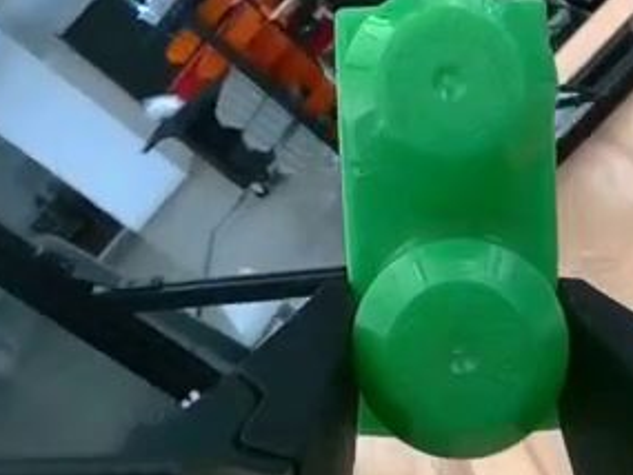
From where the picture was taken, pixel column 571, row 214 is about 57.5cm away.
From where the picture was taken, pixel column 434, row 78 is about 8.5cm away.
From where the picture was taken, pixel column 143, row 365 is about 67.2cm away.
